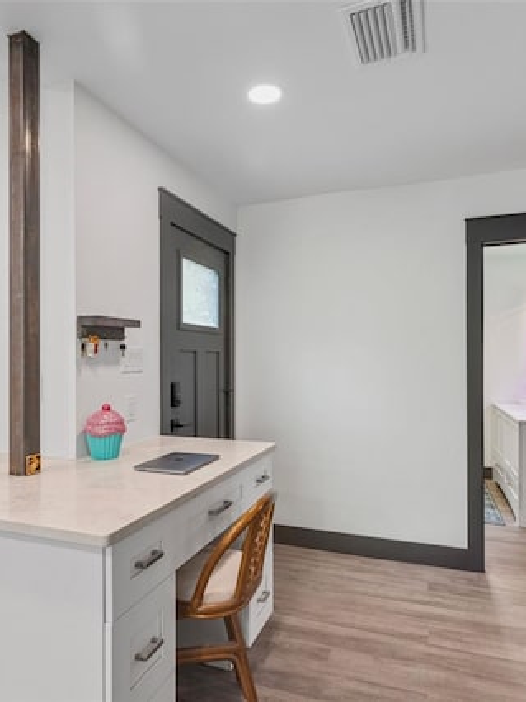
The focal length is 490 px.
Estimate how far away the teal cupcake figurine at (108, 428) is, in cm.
197.7
